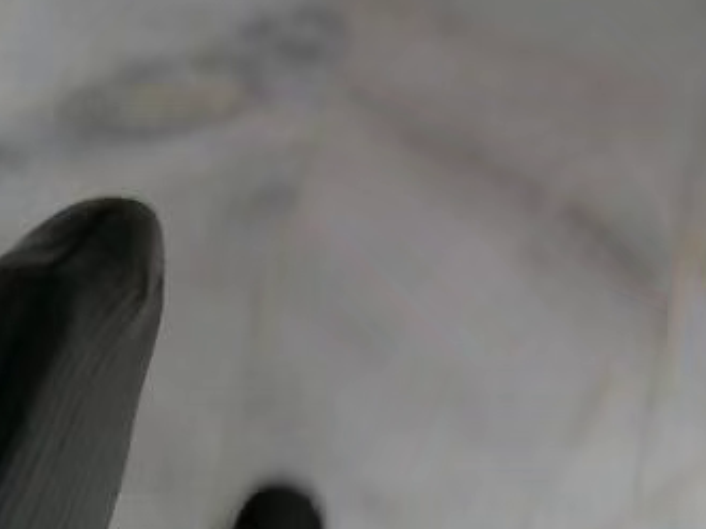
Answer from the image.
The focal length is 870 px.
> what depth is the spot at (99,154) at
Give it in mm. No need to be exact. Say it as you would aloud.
seven hundred twenty-five millimetres
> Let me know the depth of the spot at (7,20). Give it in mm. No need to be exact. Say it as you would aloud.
seven hundred sixty-five millimetres
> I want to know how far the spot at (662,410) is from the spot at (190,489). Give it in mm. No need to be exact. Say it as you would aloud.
three hundred sixty-one millimetres
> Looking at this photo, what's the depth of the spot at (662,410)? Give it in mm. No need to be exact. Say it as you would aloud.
six hundred eighty millimetres
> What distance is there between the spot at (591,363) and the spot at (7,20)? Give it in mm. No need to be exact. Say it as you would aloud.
five hundred eighty-six millimetres
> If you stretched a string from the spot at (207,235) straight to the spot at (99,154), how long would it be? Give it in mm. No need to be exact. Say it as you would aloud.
one hundred twenty-one millimetres
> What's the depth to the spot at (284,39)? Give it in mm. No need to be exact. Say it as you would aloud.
seven hundred forty-five millimetres
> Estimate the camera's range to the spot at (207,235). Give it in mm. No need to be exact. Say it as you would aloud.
seven hundred four millimetres
